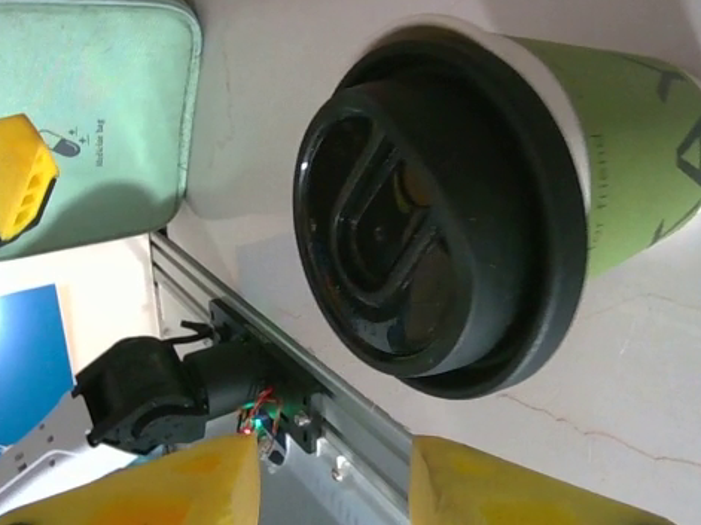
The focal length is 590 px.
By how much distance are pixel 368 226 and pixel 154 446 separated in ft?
1.29

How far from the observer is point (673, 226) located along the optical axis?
0.600 feet

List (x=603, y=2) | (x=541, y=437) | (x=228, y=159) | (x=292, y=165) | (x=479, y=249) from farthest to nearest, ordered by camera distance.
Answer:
(x=228, y=159)
(x=292, y=165)
(x=541, y=437)
(x=603, y=2)
(x=479, y=249)

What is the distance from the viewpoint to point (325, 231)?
158 mm

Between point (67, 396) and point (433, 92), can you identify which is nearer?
point (433, 92)

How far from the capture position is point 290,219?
0.44m

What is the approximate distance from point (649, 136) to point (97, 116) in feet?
1.50

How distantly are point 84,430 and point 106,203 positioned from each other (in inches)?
8.88

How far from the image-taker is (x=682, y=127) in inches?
6.54

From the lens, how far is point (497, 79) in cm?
12.3

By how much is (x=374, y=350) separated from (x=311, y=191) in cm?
4.5

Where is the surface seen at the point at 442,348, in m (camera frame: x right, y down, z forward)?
(0.020, 0.019, 0.127)

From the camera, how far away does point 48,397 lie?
0.75m

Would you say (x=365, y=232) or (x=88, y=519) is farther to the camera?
(x=365, y=232)

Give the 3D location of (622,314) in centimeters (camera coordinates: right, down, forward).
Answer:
(10.8, 2.1, 23.6)

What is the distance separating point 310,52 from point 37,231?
333 millimetres

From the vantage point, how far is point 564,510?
7.1cm

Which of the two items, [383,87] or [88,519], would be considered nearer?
[88,519]

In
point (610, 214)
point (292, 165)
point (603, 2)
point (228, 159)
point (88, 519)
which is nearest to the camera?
point (88, 519)

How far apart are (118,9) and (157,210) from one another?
21.9cm

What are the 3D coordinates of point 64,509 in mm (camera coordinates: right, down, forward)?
(-33, 28, 66)

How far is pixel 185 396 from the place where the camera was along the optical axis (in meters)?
0.46

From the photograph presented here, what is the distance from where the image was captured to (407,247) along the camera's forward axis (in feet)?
0.43
